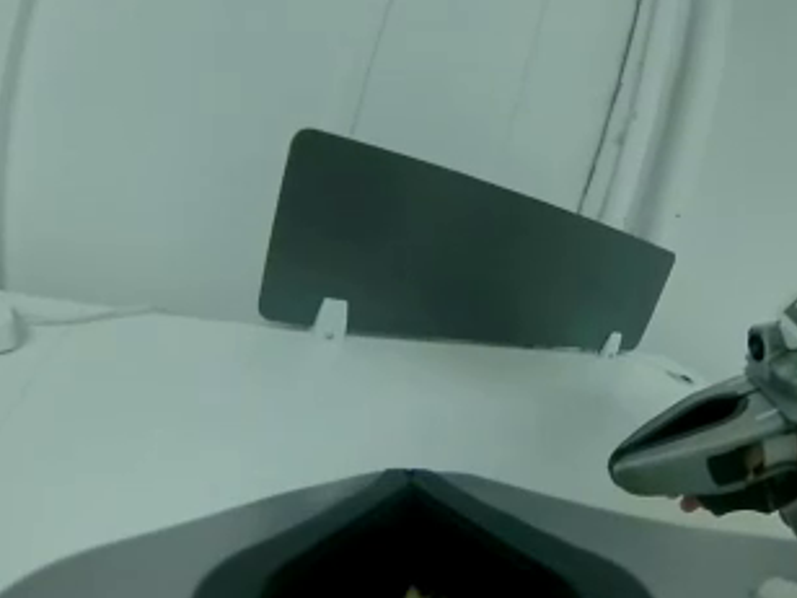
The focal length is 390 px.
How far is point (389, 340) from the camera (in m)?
0.563
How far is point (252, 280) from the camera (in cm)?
55.6
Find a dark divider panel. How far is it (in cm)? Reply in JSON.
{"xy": [459, 252], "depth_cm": 53.9}
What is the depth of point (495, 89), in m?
0.615
